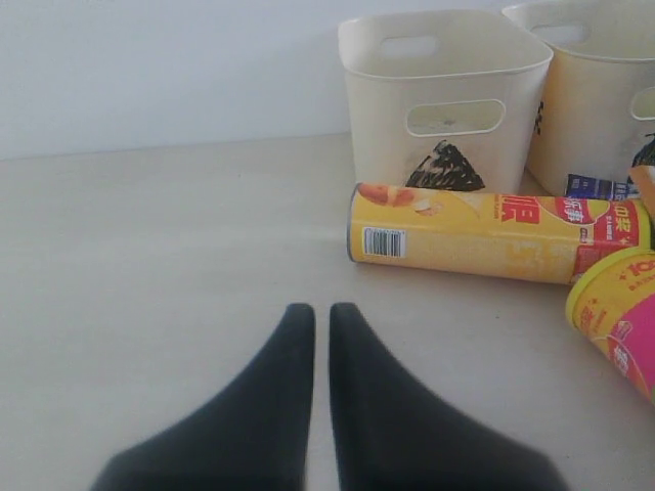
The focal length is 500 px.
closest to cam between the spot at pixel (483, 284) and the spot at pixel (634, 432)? The spot at pixel (634, 432)
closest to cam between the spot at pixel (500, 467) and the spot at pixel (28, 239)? The spot at pixel (500, 467)
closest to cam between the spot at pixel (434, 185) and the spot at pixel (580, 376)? The spot at pixel (580, 376)
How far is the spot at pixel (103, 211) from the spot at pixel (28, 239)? Around 7.8 cm
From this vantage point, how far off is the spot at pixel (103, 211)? Around 56.3 cm
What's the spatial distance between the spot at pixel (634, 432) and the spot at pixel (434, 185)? Around 24.5 cm
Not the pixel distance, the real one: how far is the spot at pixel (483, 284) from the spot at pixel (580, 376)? Around 10.2 cm
